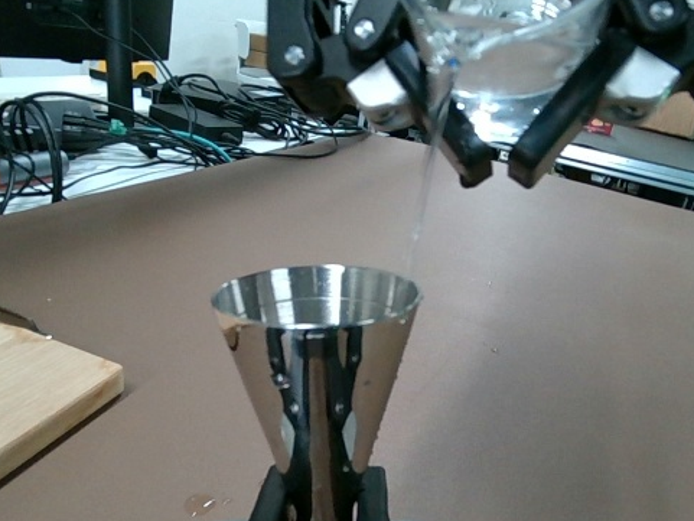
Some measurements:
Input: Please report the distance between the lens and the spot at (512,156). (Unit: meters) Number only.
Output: 0.189
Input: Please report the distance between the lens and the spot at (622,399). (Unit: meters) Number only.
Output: 0.412
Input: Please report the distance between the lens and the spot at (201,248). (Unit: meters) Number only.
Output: 0.555
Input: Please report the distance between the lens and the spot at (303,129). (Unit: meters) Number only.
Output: 1.179
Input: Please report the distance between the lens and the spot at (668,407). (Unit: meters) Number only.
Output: 0.411
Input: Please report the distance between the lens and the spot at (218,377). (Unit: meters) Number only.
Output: 0.367
